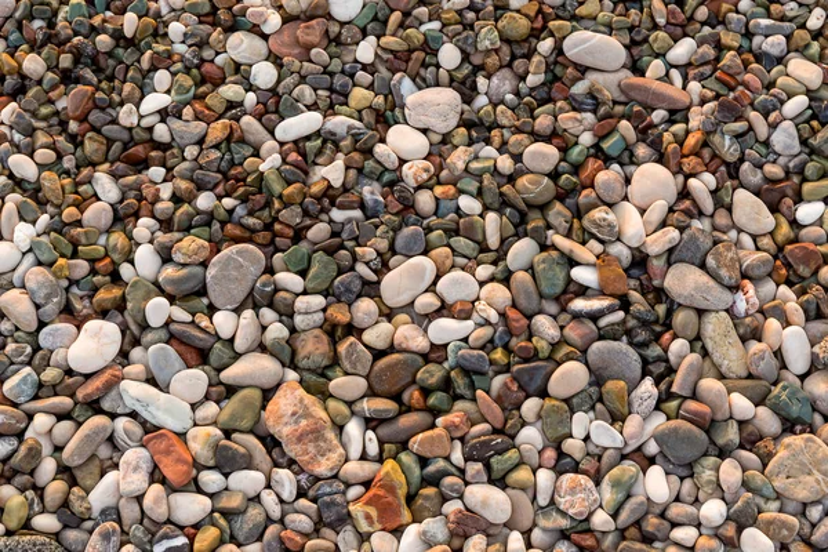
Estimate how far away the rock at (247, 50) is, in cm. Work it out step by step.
Endpoints: (225, 47), (268, 48)
Physical size ≈ 2.9 cm
Size in pixels = √((268 - 225)² + (48 - 47)²) = 43 px
Focal length ≈ 1910 px
Distance from the camera = focal length × physical size / size in pixels = 1910 × 2.9 / 43 = 128.8 cm
